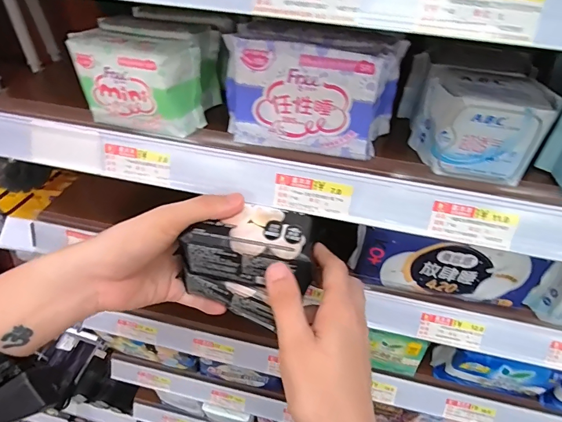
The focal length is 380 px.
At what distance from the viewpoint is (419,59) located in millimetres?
339

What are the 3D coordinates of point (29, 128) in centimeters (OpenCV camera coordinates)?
(-22.7, -7.4, 34.6)

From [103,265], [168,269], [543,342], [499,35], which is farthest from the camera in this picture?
[543,342]

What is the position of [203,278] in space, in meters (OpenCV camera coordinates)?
(-0.067, 0.059, 0.332)

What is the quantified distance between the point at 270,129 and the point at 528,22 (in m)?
0.184

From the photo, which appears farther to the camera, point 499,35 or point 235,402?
point 235,402

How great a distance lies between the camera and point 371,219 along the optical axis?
318mm

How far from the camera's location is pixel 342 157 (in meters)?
0.326

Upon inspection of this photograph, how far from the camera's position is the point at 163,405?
81.8 centimetres

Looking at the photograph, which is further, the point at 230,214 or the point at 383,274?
the point at 383,274

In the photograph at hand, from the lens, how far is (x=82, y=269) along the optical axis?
0.910ft

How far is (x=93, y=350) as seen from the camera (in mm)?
939

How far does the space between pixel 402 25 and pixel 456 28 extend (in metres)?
0.029

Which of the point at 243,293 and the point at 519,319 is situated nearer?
the point at 243,293

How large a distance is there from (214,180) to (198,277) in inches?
3.37

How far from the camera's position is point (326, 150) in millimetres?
323

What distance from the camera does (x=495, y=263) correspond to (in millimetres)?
350

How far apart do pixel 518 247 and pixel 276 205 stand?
197mm

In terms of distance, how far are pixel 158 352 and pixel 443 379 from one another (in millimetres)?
439

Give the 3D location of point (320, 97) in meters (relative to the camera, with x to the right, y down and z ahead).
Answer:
(0.030, -0.087, 0.293)

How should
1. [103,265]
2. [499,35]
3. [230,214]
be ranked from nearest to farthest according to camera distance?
[499,35] → [103,265] → [230,214]

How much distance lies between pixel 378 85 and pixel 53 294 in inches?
11.11

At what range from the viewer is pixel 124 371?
70.3 cm
